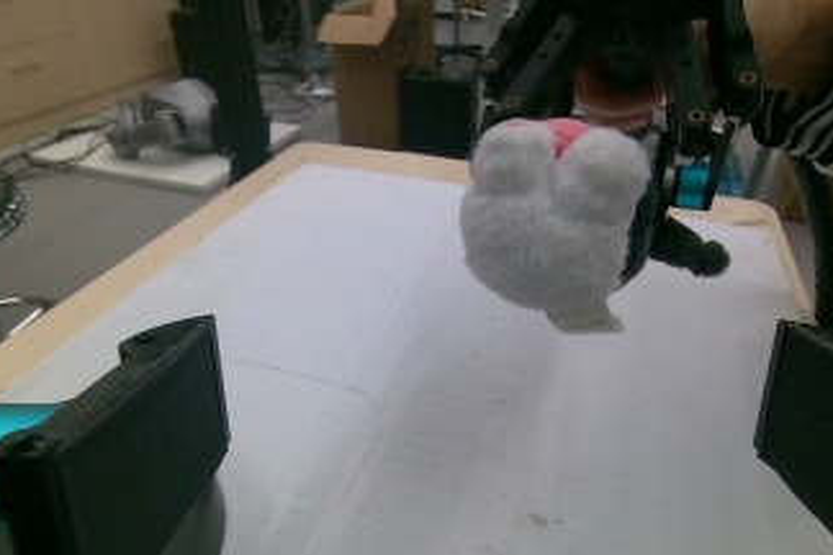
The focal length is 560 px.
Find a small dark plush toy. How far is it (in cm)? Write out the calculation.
Pixel: (564, 222)
Opposite edges: (493, 290), (648, 166)
Span in the image = √((648 - 493)² + (290 - 166)²) = 198 px
True span ≈ 5.0 cm
Distance from the camera = focal length · true span / span in the image = 560 · 5.0 / 198 = 14.1 cm
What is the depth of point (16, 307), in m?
1.342
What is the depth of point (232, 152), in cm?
142.3
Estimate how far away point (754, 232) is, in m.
0.534
